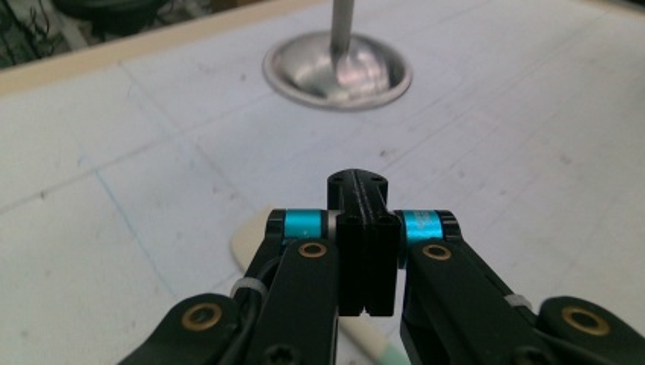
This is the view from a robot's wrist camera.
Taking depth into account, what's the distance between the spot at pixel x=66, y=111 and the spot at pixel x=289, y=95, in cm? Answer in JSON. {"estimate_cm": 18.3}
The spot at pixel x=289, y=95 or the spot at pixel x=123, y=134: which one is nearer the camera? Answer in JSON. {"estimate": "spot at pixel x=123, y=134"}
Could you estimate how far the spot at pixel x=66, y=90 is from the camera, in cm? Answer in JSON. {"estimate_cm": 28.5}
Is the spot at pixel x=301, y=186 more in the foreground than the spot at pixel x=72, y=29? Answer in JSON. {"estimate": true}
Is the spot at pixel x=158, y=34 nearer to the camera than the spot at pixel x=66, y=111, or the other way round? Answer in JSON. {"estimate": "spot at pixel x=66, y=111"}
